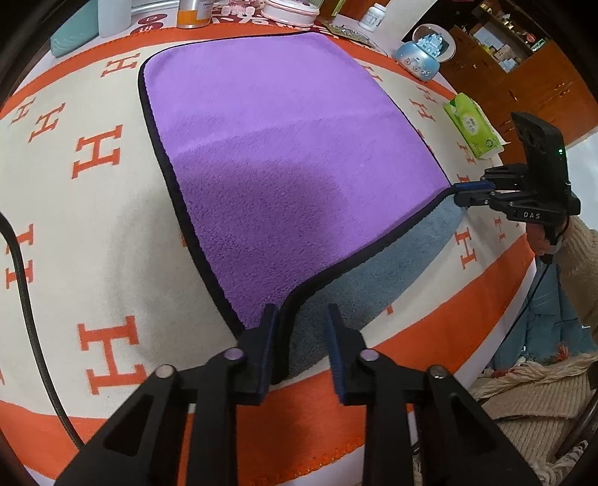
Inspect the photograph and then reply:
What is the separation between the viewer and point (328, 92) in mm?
199

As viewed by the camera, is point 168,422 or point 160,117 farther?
point 160,117

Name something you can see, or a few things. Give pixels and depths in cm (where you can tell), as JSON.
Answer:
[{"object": "grey underside", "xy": [373, 269], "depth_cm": 14.5}, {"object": "green tissue pack", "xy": [473, 127], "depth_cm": 30.0}, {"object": "purple towel", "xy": [284, 157], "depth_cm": 15.7}, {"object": "blue snow globe", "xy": [422, 55]}, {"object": "black cable", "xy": [23, 280]}]

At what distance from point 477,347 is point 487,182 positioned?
19.0 cm

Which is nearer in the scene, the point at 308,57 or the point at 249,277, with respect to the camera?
the point at 249,277

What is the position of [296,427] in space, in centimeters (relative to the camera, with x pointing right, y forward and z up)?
(-0.1, 11.6, -11.1)

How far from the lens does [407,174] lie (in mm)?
205

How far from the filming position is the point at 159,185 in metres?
0.125

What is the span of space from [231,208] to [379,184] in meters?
0.126

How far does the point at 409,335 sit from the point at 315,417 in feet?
0.317

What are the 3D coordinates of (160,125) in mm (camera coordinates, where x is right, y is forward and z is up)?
(-102, 129, 95)

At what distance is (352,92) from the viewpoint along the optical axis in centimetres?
21.5

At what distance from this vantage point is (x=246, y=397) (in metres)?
0.065

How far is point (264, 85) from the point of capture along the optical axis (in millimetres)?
172

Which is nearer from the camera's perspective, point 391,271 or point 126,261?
point 126,261

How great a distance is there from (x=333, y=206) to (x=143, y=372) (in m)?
0.164

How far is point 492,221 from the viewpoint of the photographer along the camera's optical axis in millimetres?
282

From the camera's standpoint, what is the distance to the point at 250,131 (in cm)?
15.3
